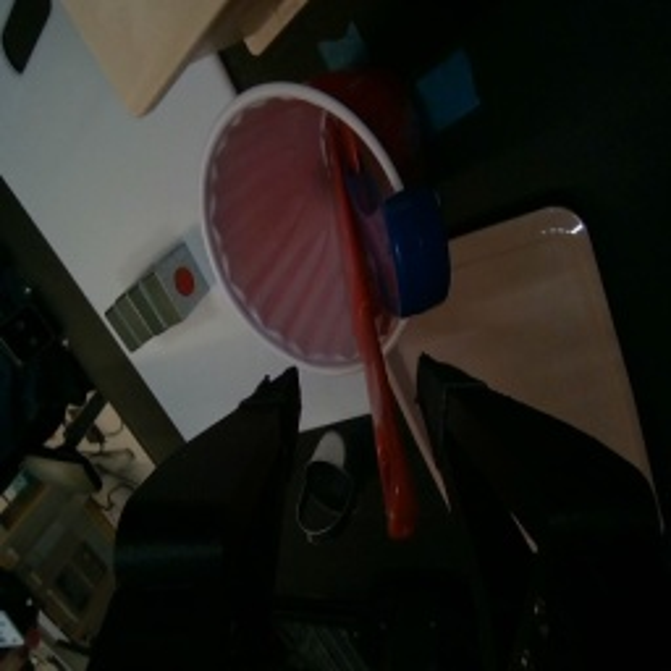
How far away does the point at <619, 35> sit from the point where this was shot in centimeters? Digits only.

18.3

Camera-wise, the point at <255, 221> or the point at <108, 140>, which is closer?

point at <255, 221>

please estimate depth for the point at <551, 148>
Give it in centimeters. Digits only.

21.3

From where the camera stands, is the point at <336, 64> or the point at <35, 116> closer?

point at <336, 64>

Guess how far the point at <397, 373> is from the lens. Give it in centimeters. Digits only.

32.6

